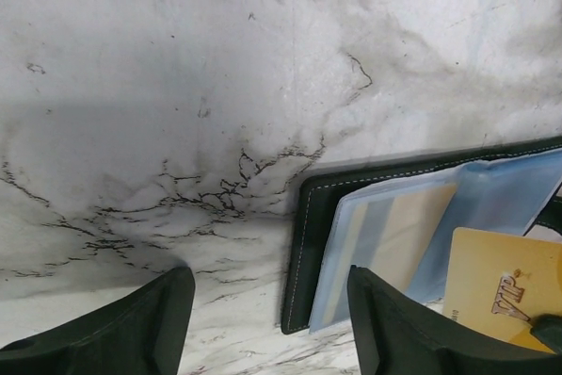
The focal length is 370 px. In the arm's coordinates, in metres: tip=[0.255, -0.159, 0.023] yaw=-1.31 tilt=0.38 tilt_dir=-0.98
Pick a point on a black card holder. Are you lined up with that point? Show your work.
Black card holder: at (321, 192)
Spot straight below the gripper: (259, 253)
Gap right in the picture ≈ 0.023 m
Gap up in the picture ≈ 0.032 m
Picture right, in the arm's axes = (cos(yaw), sin(yaw)) = (cos(-1.31), sin(-1.31)) = (0.258, -0.966)
Picture up, in the arm's axes = (-sin(yaw), cos(yaw)) = (0.966, 0.258)
Move = gap right * picture right + gap up * picture up = 0.023 * (0.258, -0.966) + 0.032 * (0.966, 0.258) = (0.037, -0.014) m
Goal = tip + move = (0.255, -0.159) + (0.037, -0.014) = (0.292, -0.173) m
Distance to move = sqrt(0.037^2 + (-0.014)^2) = 0.040 m
Lined up (within 0.02 m)? 0.040 >= 0.02, so no
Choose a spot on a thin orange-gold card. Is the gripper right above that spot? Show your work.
Thin orange-gold card: at (506, 280)
Spot straight below the gripper: (259, 253)
Gap right in the picture ≈ 0.100 m
Gap up in the picture ≈ -0.013 m
Picture right, in the arm's axes = (cos(yaw), sin(yaw)) = (cos(-1.31), sin(-1.31)) = (0.258, -0.966)
Picture up, in the arm's axes = (-sin(yaw), cos(yaw)) = (0.966, 0.258)
Move = gap right * picture right + gap up * picture up = 0.100 * (0.258, -0.966) + (-0.013) * (0.966, 0.258) = (0.013, -0.100) m
Goal = tip + move = (0.255, -0.159) + (0.013, -0.100) = (0.268, -0.259) m
Distance to move = sqrt(0.013^2 + (-0.100)^2) = 0.101 m
Lined up (within 0.02 m)? 0.101 >= 0.02, so no
